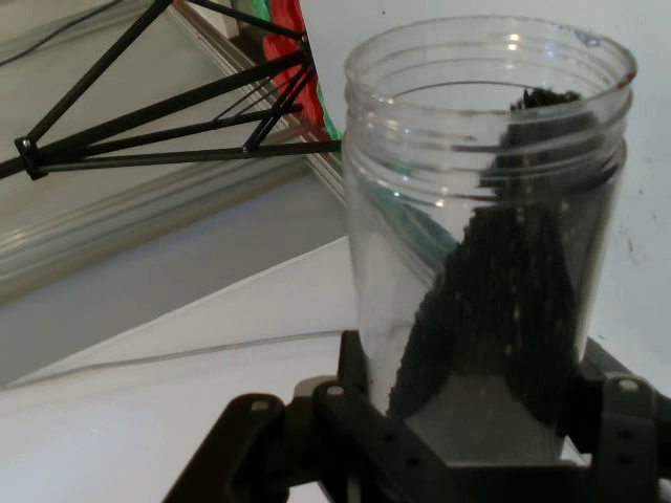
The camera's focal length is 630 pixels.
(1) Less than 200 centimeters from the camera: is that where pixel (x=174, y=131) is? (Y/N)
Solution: Y
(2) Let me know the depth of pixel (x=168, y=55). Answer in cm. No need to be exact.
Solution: 216 centimeters
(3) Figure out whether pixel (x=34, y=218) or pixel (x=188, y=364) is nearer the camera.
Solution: pixel (x=188, y=364)
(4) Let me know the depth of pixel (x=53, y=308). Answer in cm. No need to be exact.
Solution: 106 centimeters
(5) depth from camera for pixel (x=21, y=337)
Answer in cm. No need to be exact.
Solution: 101 centimeters
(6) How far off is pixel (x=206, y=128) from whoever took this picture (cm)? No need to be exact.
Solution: 110 centimeters
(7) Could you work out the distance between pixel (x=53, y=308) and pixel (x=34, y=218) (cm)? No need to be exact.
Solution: 38 centimeters
